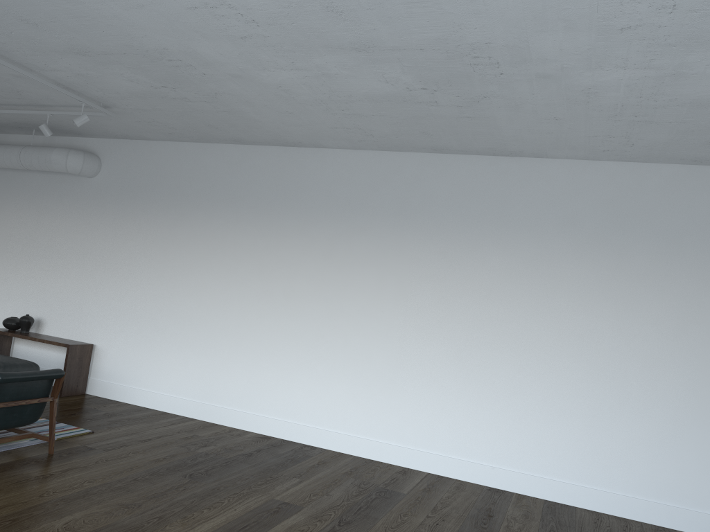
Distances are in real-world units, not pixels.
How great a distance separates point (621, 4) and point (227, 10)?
2230 millimetres

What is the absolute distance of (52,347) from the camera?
787 centimetres

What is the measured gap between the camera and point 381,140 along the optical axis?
6202 millimetres

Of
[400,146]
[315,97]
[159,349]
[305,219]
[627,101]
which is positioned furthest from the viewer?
[159,349]

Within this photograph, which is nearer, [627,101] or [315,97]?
[627,101]

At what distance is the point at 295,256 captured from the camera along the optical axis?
269 inches

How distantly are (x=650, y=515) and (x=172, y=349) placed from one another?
5234 mm

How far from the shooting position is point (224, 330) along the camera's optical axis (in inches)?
277

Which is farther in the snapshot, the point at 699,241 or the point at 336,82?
the point at 699,241

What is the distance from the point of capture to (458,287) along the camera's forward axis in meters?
6.19

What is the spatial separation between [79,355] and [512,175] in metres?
5.42

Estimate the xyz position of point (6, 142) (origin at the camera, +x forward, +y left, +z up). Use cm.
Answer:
(851, 482, 171)

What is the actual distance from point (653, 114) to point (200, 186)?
16.2 feet

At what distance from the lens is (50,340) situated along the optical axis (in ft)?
24.2

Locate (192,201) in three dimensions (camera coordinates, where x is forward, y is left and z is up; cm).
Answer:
(737, 195, 78)

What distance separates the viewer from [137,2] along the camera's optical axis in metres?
3.81

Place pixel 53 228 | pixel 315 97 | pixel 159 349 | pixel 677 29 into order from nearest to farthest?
pixel 677 29 → pixel 315 97 → pixel 159 349 → pixel 53 228

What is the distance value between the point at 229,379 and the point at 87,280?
2.39 metres

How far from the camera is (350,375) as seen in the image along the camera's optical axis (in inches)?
255

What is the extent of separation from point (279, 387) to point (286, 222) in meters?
1.83

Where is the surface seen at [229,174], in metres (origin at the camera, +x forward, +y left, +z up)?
(7.23, 1.47, 1.08)

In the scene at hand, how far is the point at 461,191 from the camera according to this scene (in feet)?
20.6

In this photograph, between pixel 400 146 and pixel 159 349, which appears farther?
pixel 159 349
